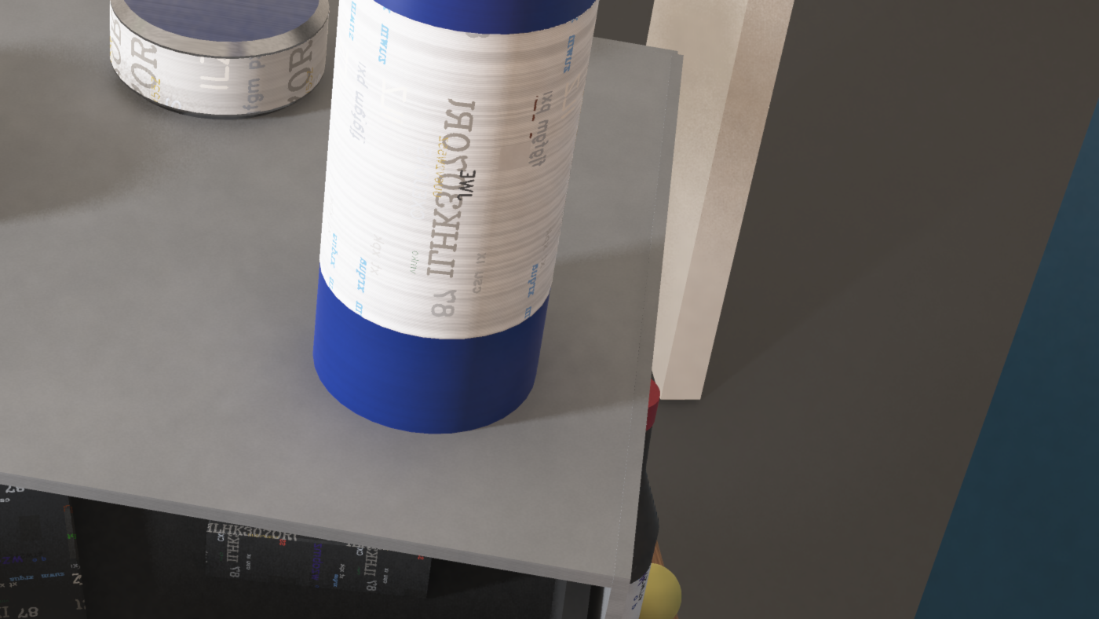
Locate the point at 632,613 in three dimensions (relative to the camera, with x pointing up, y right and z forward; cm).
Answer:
(-16.8, 4.6, 110.6)

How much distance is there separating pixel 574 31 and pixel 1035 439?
2.635ft

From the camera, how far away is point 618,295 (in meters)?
0.718

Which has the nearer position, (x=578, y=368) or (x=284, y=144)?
(x=578, y=368)

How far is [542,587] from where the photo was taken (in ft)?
2.638

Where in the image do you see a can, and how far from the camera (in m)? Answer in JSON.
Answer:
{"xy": [220, 53], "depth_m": 0.751}

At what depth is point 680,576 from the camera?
2.286 m

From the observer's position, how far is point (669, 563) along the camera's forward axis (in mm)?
2299

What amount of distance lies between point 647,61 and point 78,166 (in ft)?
0.817

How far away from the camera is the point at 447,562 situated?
808 millimetres

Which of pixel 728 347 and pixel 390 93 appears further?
pixel 728 347

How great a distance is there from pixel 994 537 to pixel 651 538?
1.224 feet

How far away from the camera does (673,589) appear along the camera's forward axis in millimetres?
1199

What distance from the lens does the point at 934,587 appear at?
145.7 centimetres

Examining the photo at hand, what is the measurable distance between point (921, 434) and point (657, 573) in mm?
1404

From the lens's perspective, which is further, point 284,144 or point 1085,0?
point 1085,0

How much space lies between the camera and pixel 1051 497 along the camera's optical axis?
1.272 metres

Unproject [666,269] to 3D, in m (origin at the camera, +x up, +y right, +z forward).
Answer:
(0.050, 0.146, 2.499)
